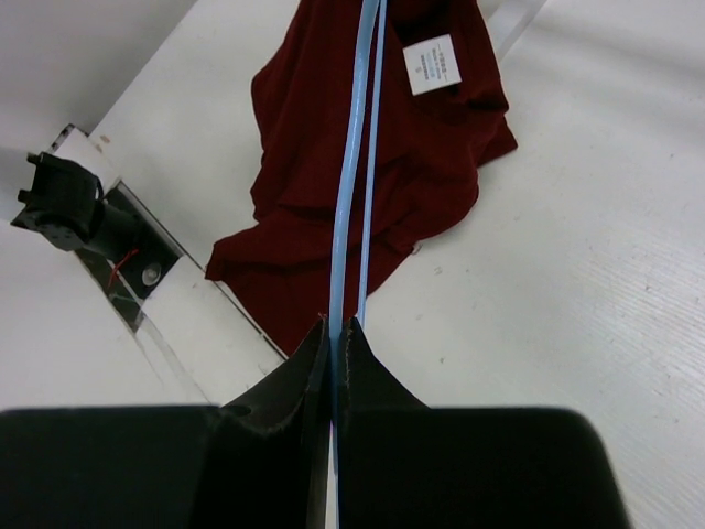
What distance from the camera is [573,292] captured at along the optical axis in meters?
0.354

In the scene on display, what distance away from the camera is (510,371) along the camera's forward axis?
356mm

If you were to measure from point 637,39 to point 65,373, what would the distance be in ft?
2.484

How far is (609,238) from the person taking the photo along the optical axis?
0.355m

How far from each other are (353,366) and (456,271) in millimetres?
316

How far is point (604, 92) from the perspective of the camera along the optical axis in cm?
39.3

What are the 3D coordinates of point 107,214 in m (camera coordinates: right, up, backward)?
(-0.304, 0.066, -0.531)

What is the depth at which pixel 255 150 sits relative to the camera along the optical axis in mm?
553

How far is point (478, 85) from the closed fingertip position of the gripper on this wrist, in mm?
256

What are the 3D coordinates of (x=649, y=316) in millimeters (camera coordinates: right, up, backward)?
(224, -37, -327)

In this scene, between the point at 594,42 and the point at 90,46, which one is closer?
the point at 594,42

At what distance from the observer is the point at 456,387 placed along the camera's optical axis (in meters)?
0.369

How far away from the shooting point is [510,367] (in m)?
0.357

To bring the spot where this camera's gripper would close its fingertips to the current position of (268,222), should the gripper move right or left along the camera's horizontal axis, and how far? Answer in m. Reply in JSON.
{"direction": "left", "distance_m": 0.083}

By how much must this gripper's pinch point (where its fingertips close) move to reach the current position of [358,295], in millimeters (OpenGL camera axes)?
(9, -8, -270)

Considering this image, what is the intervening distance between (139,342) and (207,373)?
12.3 cm

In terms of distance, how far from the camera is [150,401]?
1.644 ft

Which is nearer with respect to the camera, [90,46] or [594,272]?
[594,272]

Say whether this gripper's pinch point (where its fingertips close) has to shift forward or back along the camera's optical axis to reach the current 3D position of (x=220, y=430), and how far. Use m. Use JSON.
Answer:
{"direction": "back", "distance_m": 0.115}

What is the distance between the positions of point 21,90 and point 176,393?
56.9cm

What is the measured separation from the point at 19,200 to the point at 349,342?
1.567ft

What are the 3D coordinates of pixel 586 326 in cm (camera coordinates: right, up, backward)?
(18.4, -4.7, -34.3)

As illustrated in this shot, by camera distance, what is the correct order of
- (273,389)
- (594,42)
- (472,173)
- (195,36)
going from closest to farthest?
(273,389) < (472,173) < (594,42) < (195,36)

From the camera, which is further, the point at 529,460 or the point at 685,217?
the point at 685,217

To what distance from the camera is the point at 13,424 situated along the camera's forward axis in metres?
0.033

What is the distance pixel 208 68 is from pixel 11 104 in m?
0.331

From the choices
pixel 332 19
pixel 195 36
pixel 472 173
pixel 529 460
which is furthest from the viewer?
pixel 195 36
